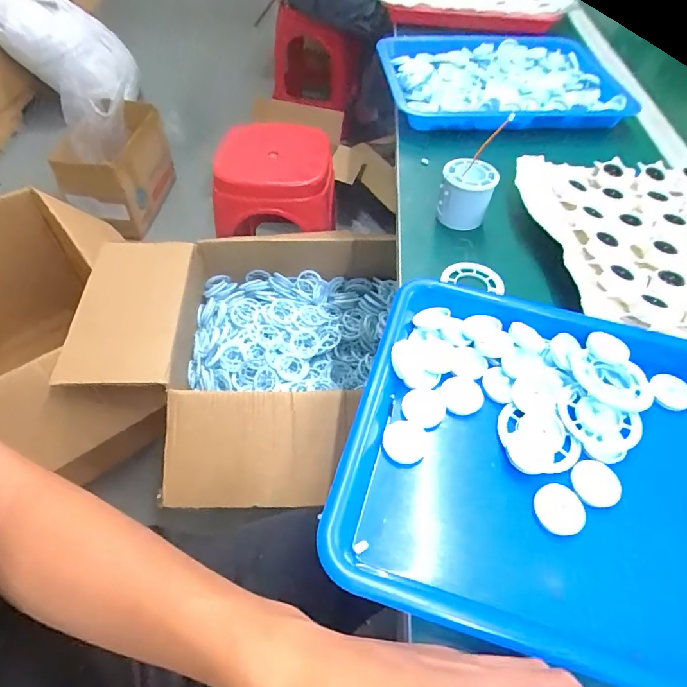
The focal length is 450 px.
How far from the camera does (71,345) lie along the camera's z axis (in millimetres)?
759

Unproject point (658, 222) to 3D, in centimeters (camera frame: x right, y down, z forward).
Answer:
(31.6, -12.1, 45.7)

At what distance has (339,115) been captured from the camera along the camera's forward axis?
1554 millimetres

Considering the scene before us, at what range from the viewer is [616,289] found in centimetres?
39.2

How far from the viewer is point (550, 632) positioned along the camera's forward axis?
252mm

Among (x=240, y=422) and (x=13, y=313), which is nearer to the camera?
(x=240, y=422)

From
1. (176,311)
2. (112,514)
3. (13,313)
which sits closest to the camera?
(112,514)

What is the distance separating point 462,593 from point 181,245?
83.7 centimetres

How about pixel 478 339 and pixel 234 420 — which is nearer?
pixel 478 339

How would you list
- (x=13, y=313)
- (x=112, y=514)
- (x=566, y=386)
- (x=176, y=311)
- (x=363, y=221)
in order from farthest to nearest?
1. (x=363, y=221)
2. (x=13, y=313)
3. (x=176, y=311)
4. (x=566, y=386)
5. (x=112, y=514)

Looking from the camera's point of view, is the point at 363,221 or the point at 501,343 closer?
the point at 501,343

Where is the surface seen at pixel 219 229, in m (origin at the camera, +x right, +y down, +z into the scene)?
(-0.295, -0.271, 1.081)

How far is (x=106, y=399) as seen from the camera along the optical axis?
2.580 feet

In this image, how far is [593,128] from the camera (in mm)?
630

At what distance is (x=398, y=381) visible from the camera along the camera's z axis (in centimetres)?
34.8

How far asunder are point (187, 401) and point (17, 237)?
827 millimetres

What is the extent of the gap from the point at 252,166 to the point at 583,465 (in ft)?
3.642

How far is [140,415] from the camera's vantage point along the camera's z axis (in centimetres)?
81.0

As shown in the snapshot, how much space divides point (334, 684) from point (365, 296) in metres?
0.838

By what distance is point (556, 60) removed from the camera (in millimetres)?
719

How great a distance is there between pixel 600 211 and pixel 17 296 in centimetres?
136.0

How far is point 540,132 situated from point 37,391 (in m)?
0.873

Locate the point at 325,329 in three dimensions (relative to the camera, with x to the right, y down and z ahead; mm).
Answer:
(-39, -31, 965)
